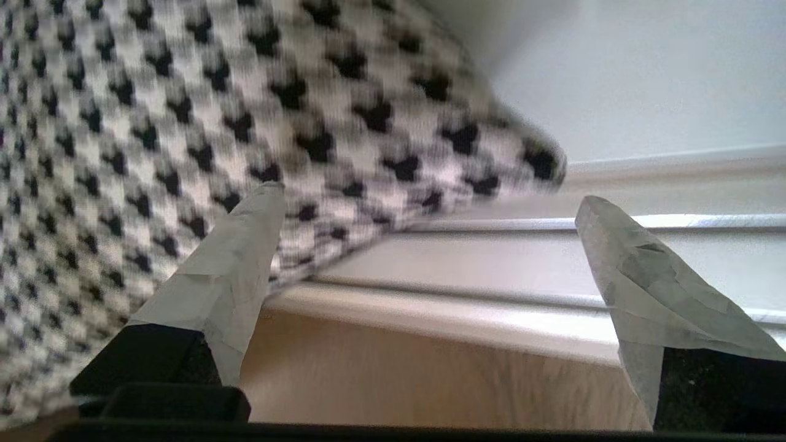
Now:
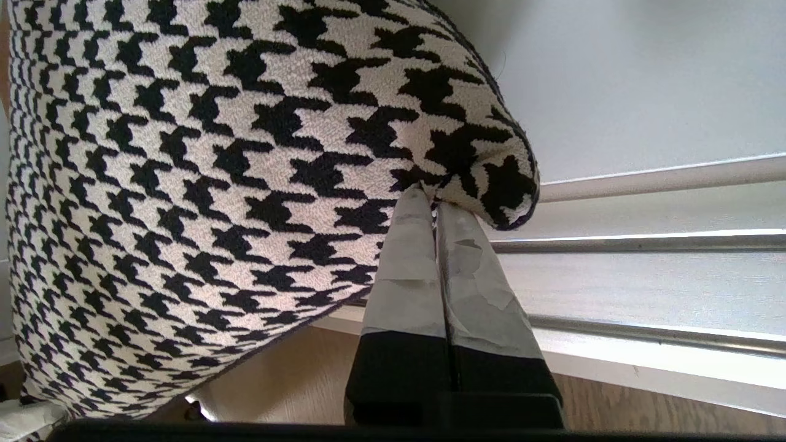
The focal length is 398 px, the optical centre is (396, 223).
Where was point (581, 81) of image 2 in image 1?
[536, 89]
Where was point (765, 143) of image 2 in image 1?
[672, 149]
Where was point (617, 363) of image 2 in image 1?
[553, 334]
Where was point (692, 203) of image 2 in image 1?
[618, 197]
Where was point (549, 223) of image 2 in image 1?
[503, 211]
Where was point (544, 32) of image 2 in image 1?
[507, 44]
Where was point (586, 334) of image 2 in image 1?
[529, 309]
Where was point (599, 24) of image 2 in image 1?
[552, 42]
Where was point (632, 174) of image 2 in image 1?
[573, 171]
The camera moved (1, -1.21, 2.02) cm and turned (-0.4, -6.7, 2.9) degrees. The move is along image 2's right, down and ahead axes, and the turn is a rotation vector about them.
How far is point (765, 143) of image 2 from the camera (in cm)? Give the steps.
Match in image 1: (672, 149)
Lens distortion: small
Corrected for the turn = (672, 149) rotated by (0.4, 6.7, -2.9) degrees = (743, 122)
Shift in x = 743 - 765 = -22 px
Pixels from centre = 743 - 396 = 347 px
Depth = (focal length * move right - pixels from centre * move ahead) / shift = (398 * 1 - 347 * 2.02) / (-22) = (398 - 700.94) / (-22) = -302.94 / (-22) = 13.8 cm
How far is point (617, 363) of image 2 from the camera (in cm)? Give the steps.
Match in image 1: (553, 334)
Lens distortion: small
Corrected for the turn = (553, 334) rotated by (0.4, 6.7, -2.9) degrees = (615, 327)
Shift in y = 327 - 363 = -36 px
Pixels from centre = 327 - 223 = 104 px
Depth = (focal length * move down - pixels from centre * move ahead) / shift = (398 * (-1.21) - 104 * 2.02) / (-36) = (-481.58 - 210.08) / (-36) = -691.66 / (-36) = 19.2 cm
